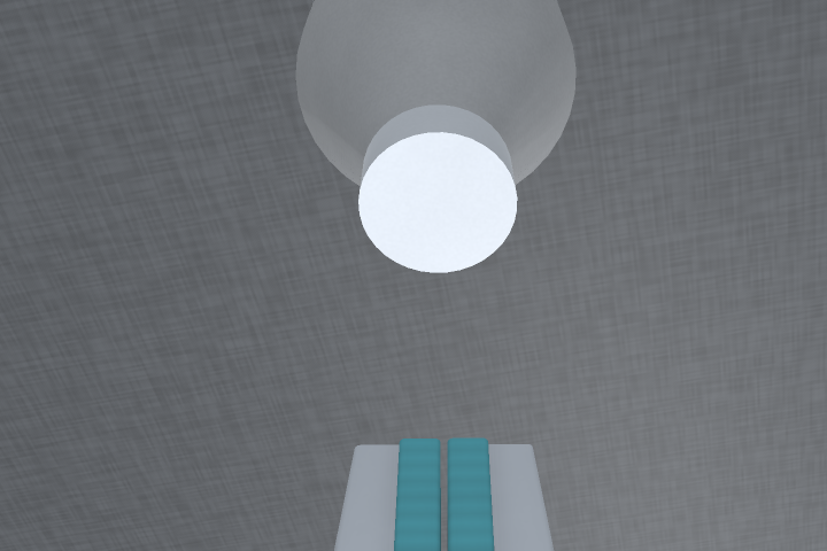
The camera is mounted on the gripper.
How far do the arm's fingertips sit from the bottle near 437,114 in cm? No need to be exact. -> 8
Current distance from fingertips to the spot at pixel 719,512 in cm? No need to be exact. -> 43
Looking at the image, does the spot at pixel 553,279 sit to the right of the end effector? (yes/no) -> Yes
